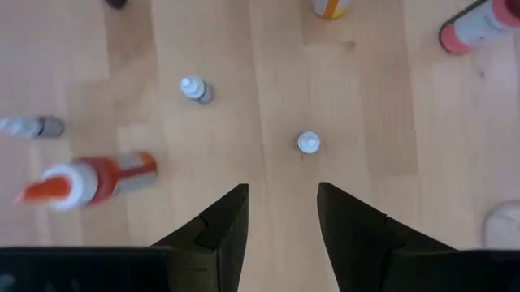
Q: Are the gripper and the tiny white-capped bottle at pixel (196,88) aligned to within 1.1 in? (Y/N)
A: N
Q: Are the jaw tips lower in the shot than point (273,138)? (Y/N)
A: Y.
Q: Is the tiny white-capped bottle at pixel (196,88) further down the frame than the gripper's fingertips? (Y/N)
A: N.
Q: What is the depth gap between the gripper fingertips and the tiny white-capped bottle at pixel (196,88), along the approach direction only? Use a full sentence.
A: Looking down the gripper's axis, the fingertips are behind the tiny white-capped bottle at pixel (196,88) by 11.8 cm.
